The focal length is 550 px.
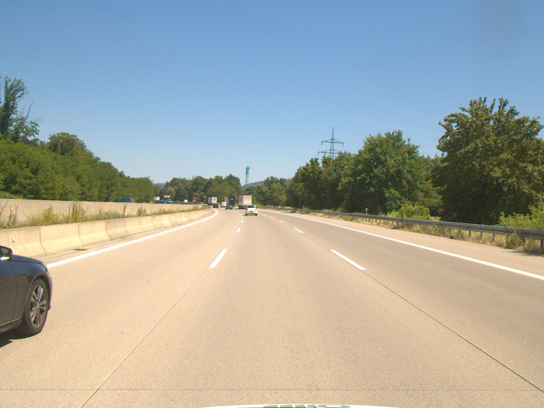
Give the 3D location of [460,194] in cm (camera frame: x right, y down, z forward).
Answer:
(1319, -60, 3828)

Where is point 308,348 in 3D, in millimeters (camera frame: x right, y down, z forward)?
(396, 1475, 5885)

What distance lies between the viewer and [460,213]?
125ft

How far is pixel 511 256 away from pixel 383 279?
7373 mm

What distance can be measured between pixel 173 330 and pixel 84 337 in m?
1.03

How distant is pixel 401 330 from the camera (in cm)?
680

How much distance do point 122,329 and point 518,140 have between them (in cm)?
3395

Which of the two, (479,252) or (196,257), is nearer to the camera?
(196,257)

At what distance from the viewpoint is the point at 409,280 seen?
447 inches

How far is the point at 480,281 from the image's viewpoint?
1123cm

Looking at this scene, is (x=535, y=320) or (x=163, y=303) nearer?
(x=535, y=320)

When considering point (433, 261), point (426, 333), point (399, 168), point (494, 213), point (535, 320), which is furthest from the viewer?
point (399, 168)

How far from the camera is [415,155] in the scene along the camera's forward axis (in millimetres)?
69185

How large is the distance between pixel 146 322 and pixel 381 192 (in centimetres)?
6114

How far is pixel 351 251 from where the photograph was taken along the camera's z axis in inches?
729

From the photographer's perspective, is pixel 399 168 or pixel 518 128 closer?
pixel 518 128

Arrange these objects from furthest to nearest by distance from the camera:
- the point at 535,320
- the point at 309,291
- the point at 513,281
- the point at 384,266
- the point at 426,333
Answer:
1. the point at 384,266
2. the point at 513,281
3. the point at 309,291
4. the point at 535,320
5. the point at 426,333

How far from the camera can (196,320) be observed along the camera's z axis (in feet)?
24.4

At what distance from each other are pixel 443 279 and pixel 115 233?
16767 millimetres

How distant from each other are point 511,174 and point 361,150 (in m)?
33.3

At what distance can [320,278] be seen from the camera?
1150 centimetres

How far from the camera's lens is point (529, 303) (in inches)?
345

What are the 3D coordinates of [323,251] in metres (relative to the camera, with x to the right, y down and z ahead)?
(1.74, 1.51, 18.47)
